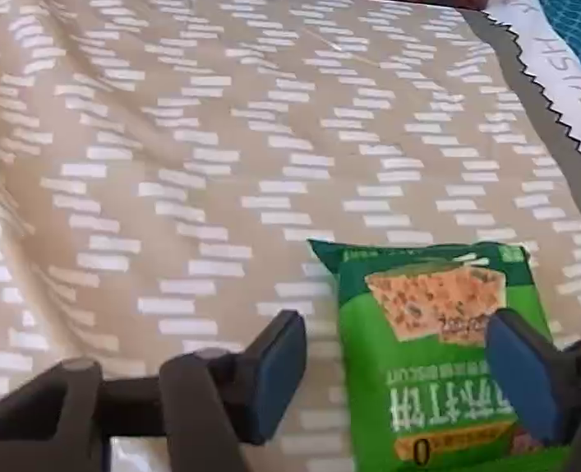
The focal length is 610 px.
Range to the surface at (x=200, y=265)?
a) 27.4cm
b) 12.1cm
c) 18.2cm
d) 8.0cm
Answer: c)
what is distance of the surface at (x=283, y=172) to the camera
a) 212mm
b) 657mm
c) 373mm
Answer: a)
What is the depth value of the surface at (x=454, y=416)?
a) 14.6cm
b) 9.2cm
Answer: a)
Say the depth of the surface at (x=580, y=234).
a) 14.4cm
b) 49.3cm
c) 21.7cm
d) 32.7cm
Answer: c)
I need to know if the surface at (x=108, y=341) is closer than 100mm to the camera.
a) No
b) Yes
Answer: a)
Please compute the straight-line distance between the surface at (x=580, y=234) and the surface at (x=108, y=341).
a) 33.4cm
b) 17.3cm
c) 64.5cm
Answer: b)
